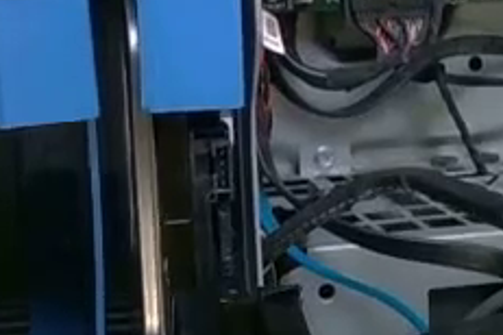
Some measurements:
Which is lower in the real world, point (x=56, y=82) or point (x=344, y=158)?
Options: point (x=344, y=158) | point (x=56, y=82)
point (x=344, y=158)
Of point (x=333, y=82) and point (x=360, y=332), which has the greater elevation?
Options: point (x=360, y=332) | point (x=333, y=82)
point (x=360, y=332)
